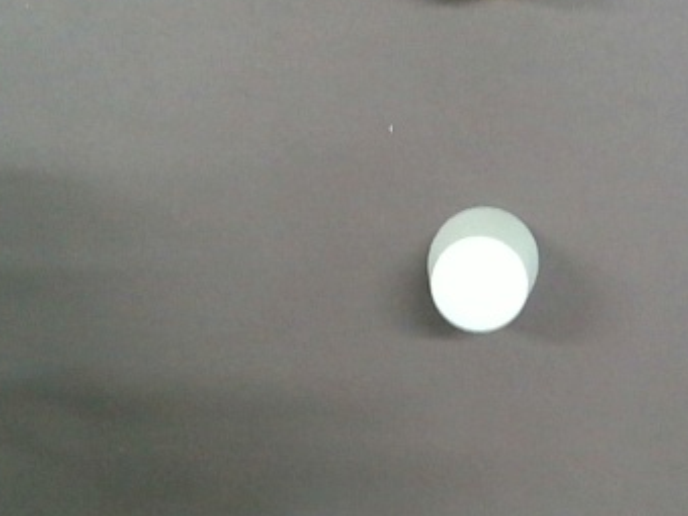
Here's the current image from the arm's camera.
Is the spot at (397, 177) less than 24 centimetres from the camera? no
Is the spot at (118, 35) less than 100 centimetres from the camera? yes
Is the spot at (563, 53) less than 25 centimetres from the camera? no
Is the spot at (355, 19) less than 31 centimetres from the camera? no
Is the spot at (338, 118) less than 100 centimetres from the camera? yes
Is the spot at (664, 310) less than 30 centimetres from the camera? no
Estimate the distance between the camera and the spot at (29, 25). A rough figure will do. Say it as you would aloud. fifty-seven centimetres
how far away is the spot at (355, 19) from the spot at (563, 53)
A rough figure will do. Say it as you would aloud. fourteen centimetres
